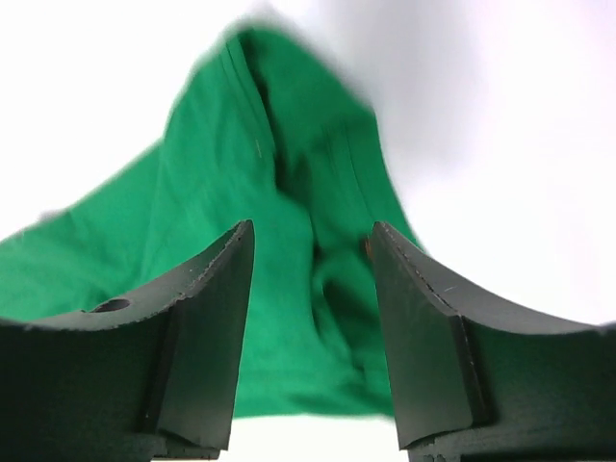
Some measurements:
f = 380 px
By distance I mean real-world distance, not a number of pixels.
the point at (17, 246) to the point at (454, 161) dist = 342 millimeters.
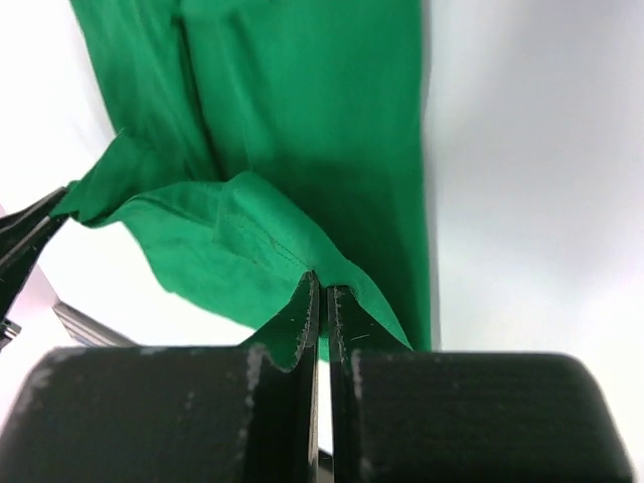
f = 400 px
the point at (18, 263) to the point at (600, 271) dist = 307 millimeters.
